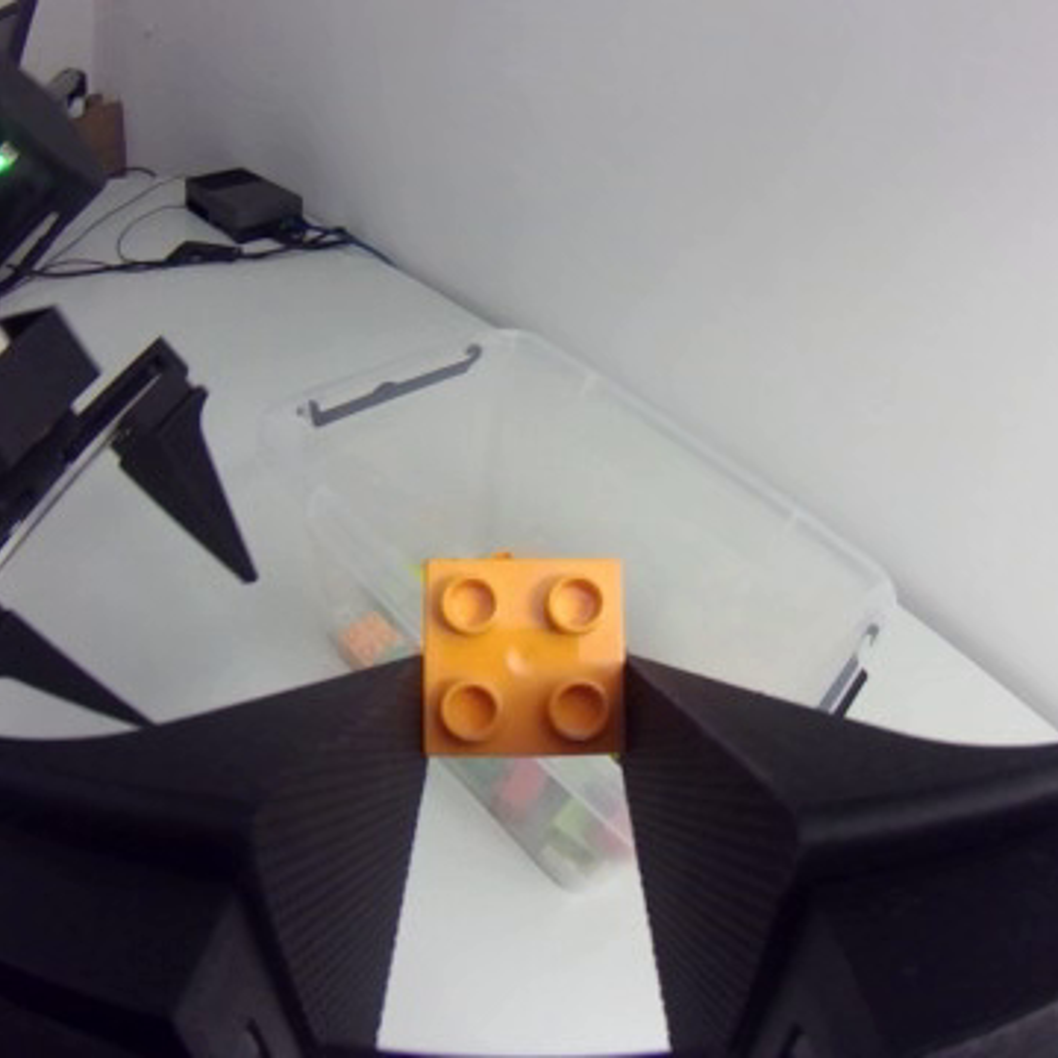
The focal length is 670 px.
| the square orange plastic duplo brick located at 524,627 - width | 0.030 meters. |
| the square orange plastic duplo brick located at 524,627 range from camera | 0.098 meters. |
